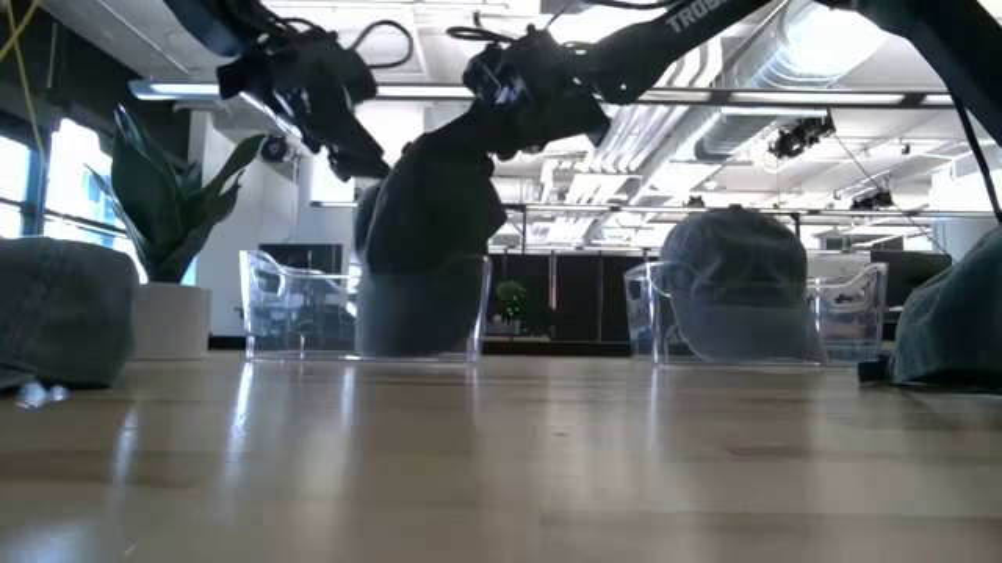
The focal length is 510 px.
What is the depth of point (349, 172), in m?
0.594
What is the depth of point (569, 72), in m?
0.600
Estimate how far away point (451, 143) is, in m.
0.511
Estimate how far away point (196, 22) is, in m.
0.539
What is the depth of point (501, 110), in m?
0.511
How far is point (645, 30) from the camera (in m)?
0.533
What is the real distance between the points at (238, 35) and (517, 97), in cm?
30.6
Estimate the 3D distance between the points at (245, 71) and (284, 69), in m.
0.119
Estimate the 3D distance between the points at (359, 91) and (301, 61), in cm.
11.1
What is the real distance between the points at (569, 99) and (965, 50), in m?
0.335
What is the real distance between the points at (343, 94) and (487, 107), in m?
0.148
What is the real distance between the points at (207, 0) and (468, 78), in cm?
27.2
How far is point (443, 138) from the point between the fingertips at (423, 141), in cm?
2.1
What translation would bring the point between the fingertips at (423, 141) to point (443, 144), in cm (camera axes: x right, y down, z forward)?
2.1, 0.4, -0.2
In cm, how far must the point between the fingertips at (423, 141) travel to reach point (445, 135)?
2.3
